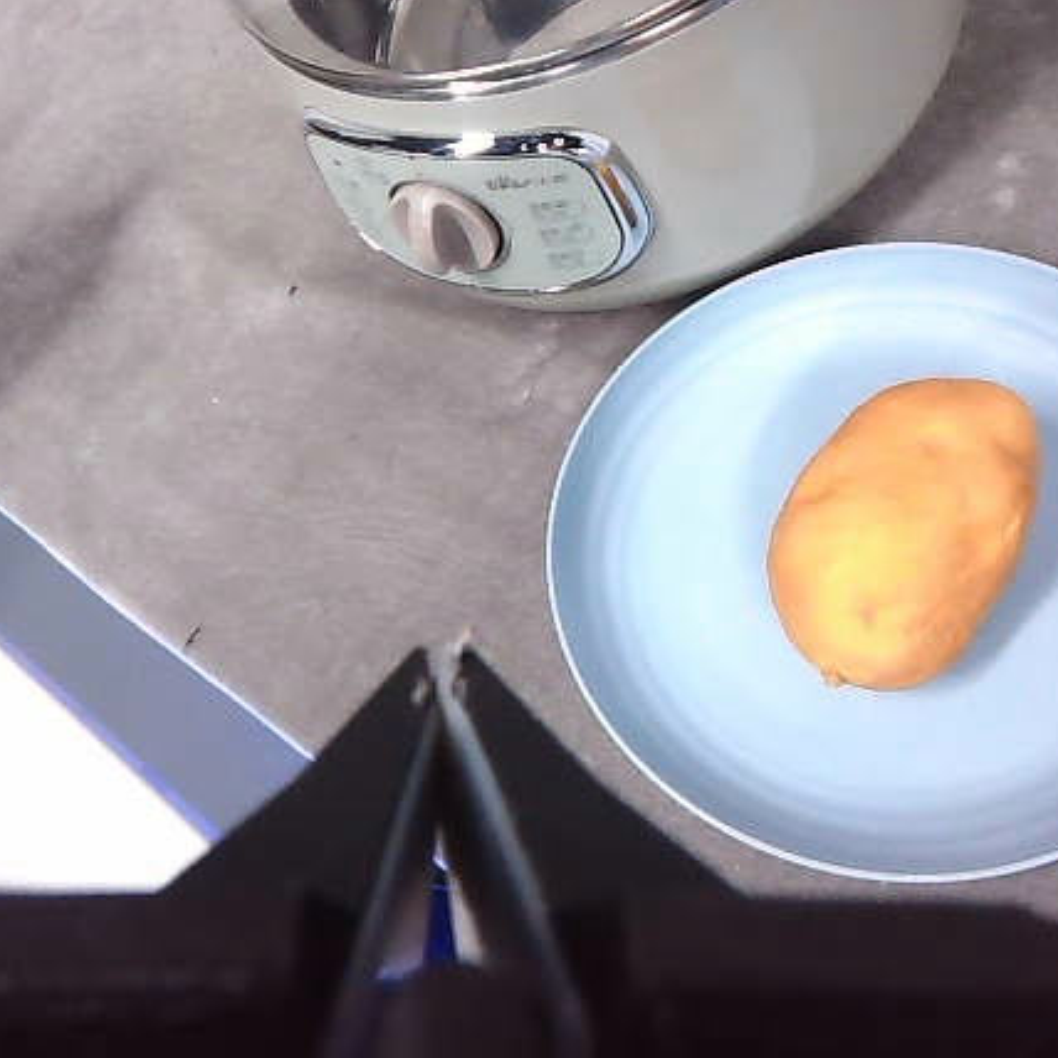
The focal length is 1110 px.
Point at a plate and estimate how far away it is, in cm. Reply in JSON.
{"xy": [985, 772], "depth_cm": 31.1}
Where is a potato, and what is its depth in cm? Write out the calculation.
Pixel: (903, 525)
Edges: (819, 666), (993, 384)
Size in the image = √((993 - 819)² + (666 - 384)²) = 331 px
Actual size ≈ 9.1 cm
Depth = focal length · actual size / size in the image = 1110 · 9.1 / 331 = 30.5 cm
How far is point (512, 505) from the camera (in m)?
0.41
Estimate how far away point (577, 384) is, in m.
0.42
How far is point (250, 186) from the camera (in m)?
0.53
